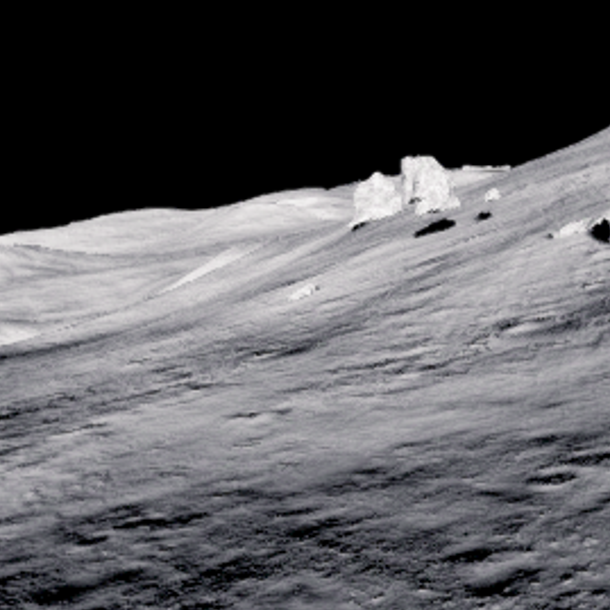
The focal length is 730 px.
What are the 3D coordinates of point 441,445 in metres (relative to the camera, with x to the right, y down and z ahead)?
(2.81, 2.94, 14.52)

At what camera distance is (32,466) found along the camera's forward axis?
22.7 metres

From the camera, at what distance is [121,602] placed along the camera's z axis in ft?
34.9

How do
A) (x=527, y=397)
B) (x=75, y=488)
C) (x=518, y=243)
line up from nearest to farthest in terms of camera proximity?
(x=527, y=397) < (x=75, y=488) < (x=518, y=243)

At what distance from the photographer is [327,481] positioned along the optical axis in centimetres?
1407

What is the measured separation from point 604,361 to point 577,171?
43993 mm

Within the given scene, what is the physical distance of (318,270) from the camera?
55.7 metres

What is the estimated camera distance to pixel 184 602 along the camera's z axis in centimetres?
1011

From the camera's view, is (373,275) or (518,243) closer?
(518,243)

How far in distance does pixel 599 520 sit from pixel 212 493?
850 centimetres

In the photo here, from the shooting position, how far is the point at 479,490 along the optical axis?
38.0 feet

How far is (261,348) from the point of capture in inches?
1370

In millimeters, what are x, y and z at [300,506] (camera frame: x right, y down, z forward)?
(-71, 3775, 12993)

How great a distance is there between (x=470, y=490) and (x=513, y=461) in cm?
131

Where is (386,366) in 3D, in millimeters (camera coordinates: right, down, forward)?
(2763, 2175, 24149)

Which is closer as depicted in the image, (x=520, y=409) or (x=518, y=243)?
(x=520, y=409)

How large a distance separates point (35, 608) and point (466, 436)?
8.70 m

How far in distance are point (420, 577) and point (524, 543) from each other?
1.50 metres

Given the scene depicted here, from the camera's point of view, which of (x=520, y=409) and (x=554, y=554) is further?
(x=520, y=409)

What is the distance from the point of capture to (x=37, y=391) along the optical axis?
41176 millimetres

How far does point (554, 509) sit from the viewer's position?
398 inches

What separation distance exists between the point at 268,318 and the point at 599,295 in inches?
883

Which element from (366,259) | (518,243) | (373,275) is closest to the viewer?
(518,243)
